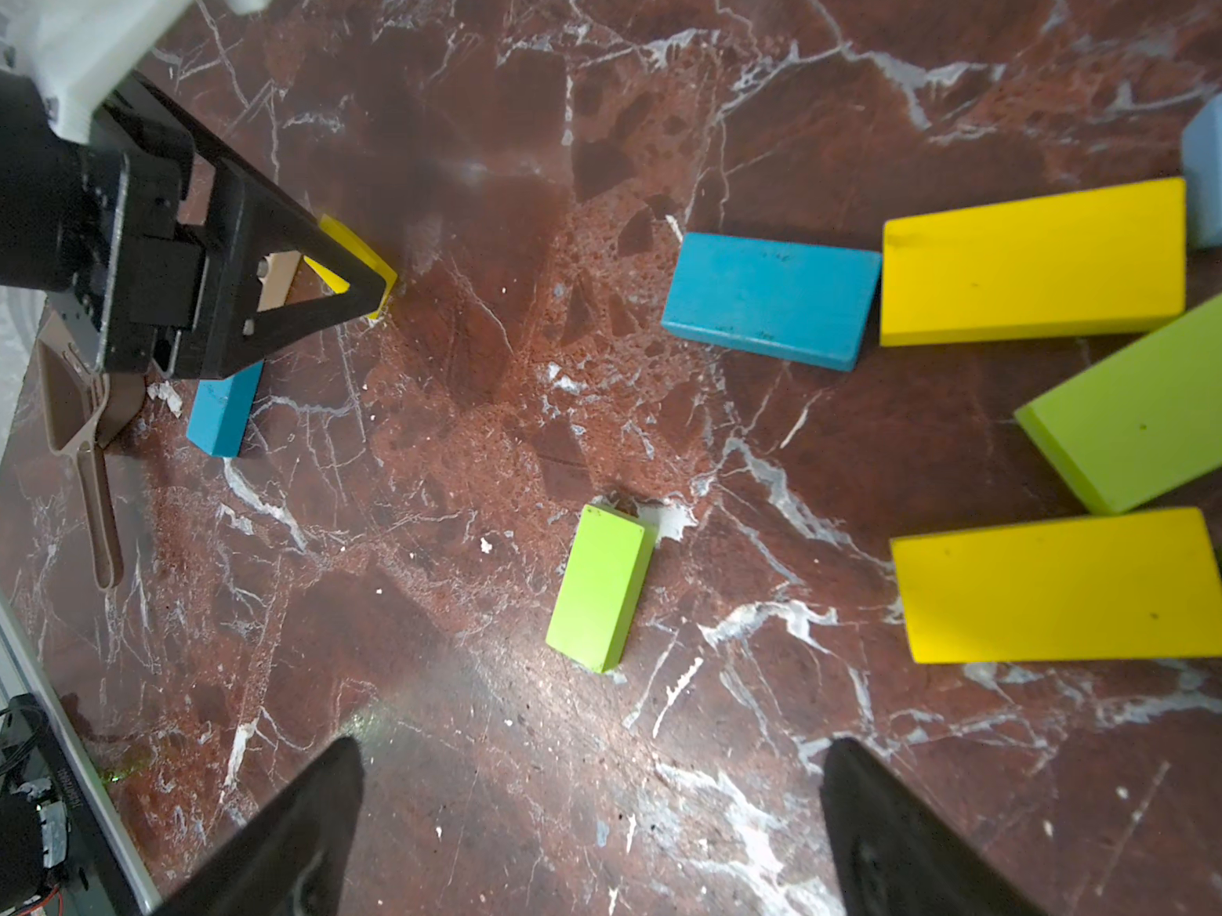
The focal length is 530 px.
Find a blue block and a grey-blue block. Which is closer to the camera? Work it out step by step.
Blue block: at (761, 296), depth ≈ 16.2 cm
Grey-blue block: at (223, 398), depth ≈ 28.7 cm
Compare the depths: 16.2 < 28.7
Closer: blue block
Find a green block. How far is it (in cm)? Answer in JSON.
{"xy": [1133, 453], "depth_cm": 12.2}
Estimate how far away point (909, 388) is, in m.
0.155
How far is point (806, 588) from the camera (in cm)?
16.5
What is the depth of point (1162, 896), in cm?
12.6
